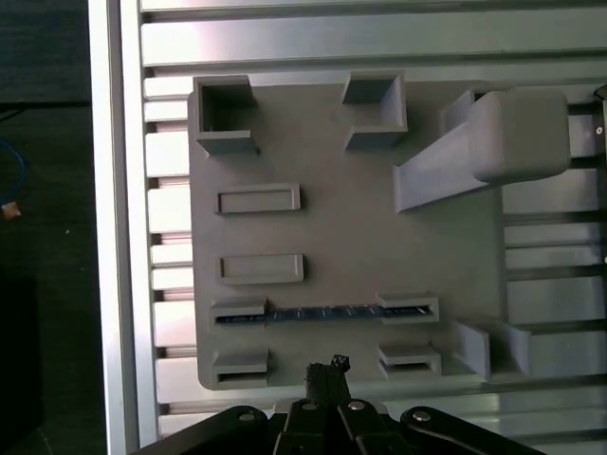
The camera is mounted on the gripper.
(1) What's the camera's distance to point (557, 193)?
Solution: Roughly 270 mm
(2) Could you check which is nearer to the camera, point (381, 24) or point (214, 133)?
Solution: Point (214, 133)
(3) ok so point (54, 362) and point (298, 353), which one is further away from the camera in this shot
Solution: Point (54, 362)
